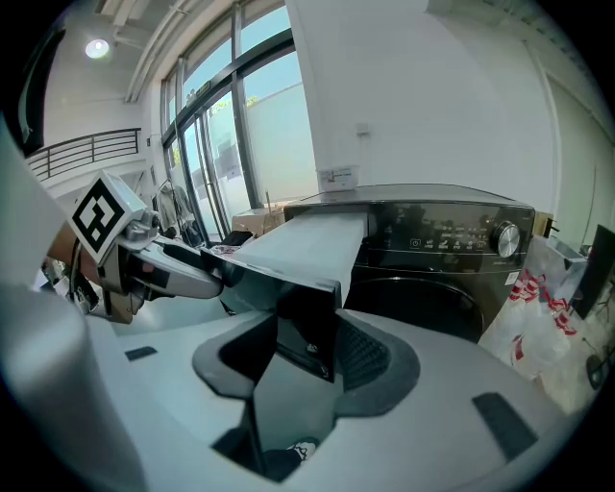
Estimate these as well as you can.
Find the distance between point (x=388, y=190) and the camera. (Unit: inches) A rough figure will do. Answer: That's 15 in.
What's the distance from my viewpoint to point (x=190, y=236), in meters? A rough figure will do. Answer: Roughly 2.30 m from the viewpoint.
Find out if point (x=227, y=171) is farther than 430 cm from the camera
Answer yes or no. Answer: No
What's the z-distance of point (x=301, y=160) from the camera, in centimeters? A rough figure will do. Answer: Somewhere near 130 cm.
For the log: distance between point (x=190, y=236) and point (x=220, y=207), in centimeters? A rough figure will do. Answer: About 100 cm apart.
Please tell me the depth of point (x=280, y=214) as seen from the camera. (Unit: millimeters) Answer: Looks like 1268 mm.
